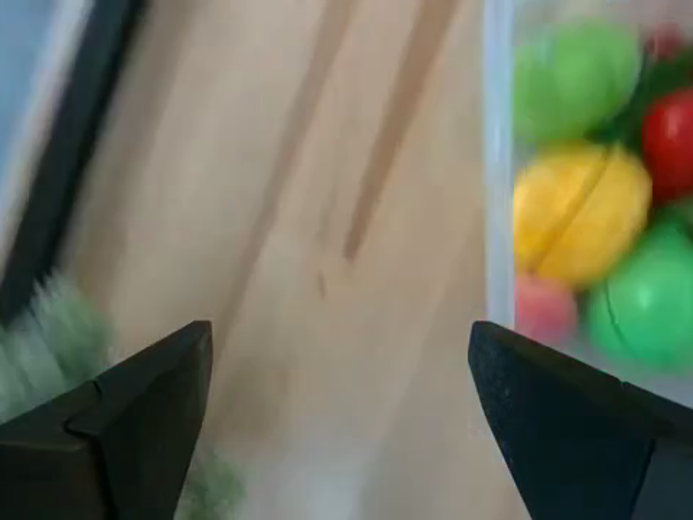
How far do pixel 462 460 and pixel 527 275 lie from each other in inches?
3.92

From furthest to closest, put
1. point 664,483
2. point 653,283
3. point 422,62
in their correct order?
point 422,62, point 653,283, point 664,483

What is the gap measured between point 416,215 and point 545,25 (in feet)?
0.33

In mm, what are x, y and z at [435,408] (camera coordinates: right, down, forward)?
(41, 70, 223)

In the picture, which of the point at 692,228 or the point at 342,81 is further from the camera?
the point at 342,81

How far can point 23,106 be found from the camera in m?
0.23

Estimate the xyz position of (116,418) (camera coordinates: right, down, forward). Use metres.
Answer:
(-0.030, 0.021, 0.059)

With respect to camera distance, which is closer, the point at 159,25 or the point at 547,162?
the point at 547,162

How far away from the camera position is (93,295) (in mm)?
230

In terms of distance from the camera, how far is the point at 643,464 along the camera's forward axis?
0.206ft

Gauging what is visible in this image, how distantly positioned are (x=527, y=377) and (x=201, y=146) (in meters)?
0.19

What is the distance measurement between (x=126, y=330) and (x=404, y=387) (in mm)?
142

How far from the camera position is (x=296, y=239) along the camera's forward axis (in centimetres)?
22.4

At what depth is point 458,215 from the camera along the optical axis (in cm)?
22.0

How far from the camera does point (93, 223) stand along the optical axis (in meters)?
0.23

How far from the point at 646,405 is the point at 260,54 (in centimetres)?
21.1

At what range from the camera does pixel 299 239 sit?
22.4 cm

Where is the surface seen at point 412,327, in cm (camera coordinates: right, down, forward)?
(3.0, 3.2, 22.3)

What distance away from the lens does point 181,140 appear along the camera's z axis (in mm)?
226

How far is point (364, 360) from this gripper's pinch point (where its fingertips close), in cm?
11.8

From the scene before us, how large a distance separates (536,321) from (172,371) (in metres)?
0.14

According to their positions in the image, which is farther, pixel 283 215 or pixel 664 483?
pixel 283 215

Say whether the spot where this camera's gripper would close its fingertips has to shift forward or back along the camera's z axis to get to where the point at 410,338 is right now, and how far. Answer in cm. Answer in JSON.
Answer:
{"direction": "forward", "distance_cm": 11.3}

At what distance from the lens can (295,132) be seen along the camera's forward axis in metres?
0.22

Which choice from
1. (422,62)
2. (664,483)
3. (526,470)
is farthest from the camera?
(422,62)

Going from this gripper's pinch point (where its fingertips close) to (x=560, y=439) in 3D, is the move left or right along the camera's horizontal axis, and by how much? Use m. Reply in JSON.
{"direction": "right", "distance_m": 0.033}

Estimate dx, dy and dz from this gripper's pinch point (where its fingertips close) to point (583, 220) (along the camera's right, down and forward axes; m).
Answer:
(0.082, -0.034, 0.061)
